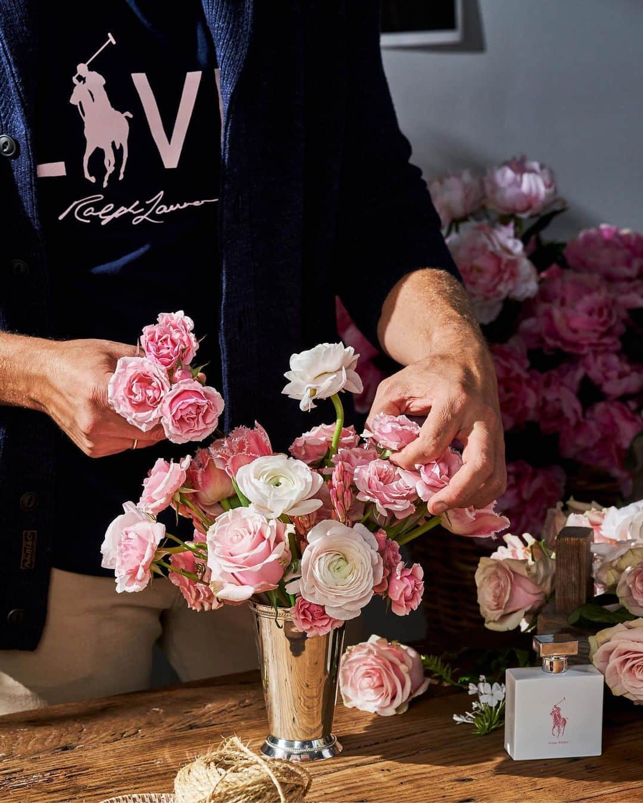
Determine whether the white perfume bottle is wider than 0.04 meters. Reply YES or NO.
YES
